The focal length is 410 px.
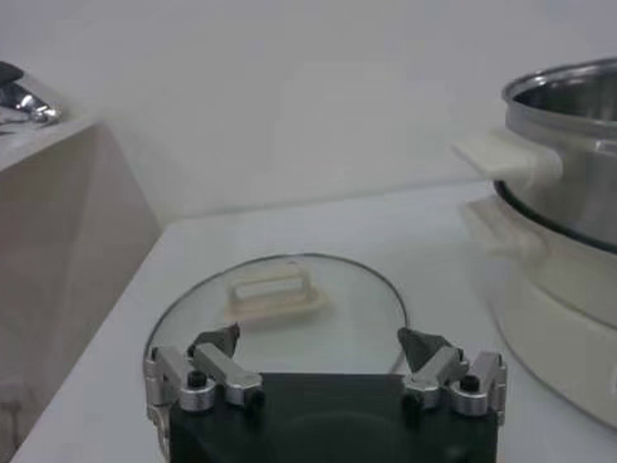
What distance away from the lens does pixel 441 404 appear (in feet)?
0.486

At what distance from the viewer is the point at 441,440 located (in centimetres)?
12.8

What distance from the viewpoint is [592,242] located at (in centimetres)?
24.8

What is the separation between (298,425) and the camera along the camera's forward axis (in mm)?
134

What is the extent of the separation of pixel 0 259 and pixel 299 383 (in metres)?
0.847

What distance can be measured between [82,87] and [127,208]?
8.22 inches

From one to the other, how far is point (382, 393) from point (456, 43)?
60.8cm

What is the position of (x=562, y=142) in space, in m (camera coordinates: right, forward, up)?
(0.153, 0.248, 0.053)

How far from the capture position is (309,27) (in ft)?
1.994

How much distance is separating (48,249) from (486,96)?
2.687 ft

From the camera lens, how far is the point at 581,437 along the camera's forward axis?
0.297 m

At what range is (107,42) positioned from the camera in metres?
0.614

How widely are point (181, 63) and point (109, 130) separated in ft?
0.543

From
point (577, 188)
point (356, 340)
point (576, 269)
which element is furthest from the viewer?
point (356, 340)

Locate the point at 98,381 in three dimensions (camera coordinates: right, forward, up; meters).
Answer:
(-0.212, 0.412, -0.151)

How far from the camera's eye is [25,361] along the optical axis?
35.10 inches

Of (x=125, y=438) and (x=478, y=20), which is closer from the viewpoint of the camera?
(x=125, y=438)

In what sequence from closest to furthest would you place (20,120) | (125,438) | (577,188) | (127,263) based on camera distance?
(577,188) < (125,438) < (20,120) < (127,263)

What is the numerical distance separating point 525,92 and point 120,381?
46.2cm

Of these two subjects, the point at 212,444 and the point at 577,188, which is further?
the point at 577,188

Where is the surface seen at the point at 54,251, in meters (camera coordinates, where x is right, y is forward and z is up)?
(-0.479, 0.771, -0.037)

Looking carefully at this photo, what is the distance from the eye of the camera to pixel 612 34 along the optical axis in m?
0.610

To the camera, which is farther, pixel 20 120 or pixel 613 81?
pixel 20 120
